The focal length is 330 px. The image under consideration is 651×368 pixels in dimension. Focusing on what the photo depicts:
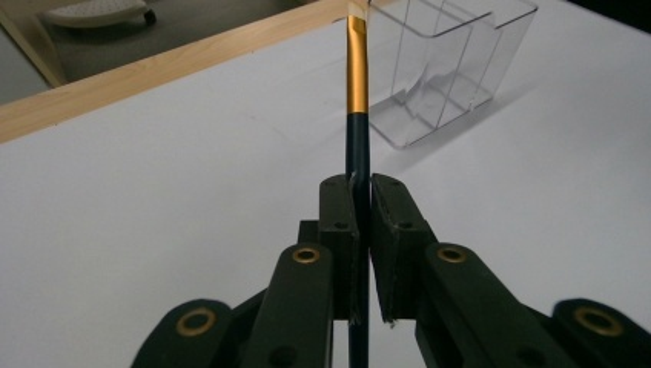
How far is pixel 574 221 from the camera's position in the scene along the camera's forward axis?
0.780ft

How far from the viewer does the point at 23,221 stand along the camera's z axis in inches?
9.52

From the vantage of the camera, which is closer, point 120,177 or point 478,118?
point 120,177

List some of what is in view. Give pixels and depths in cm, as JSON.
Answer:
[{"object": "thin brush", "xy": [355, 115], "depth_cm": 9.4}]

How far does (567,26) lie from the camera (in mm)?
401

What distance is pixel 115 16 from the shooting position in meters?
1.455

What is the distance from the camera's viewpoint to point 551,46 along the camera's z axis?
14.70 inches

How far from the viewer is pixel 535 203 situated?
0.812 ft

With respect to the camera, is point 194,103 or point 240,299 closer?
point 240,299

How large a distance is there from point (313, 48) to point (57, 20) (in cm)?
165.7

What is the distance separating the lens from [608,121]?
29.9 cm

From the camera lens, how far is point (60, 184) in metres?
0.262

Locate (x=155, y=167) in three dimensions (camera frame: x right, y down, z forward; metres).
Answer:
(-0.139, -0.013, 0.272)

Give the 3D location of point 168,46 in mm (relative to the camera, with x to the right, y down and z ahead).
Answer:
(-693, -605, 1455)

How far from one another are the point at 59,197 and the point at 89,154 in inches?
1.75

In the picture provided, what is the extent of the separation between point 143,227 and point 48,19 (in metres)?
1.791

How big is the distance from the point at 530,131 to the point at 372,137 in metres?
0.141

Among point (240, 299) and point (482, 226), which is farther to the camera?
point (482, 226)
